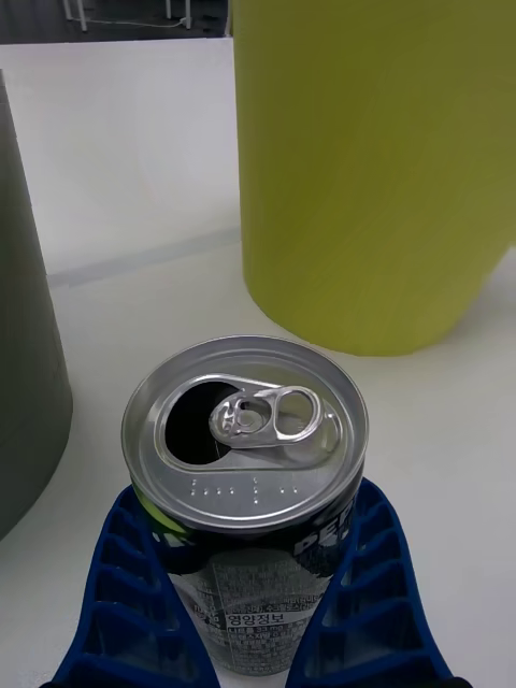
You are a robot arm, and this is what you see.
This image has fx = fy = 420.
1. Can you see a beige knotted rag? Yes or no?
no
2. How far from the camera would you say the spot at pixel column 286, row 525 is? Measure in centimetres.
approx. 8.5 centimeters
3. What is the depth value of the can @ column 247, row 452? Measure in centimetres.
approx. 9.6 centimeters
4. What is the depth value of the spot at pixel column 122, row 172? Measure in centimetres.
approx. 40.2 centimeters
